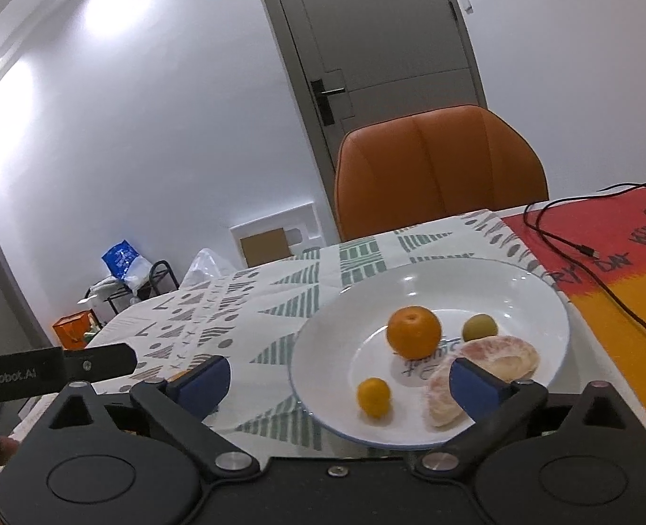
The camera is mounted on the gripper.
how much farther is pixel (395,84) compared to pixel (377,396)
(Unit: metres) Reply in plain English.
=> Roughly 1.25m farther from the camera.
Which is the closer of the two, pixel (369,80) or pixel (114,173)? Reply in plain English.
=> Pixel (369,80), I think.
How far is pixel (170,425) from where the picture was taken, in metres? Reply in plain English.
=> The depth is 0.07m.
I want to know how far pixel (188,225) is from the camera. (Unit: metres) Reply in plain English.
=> About 1.81m.
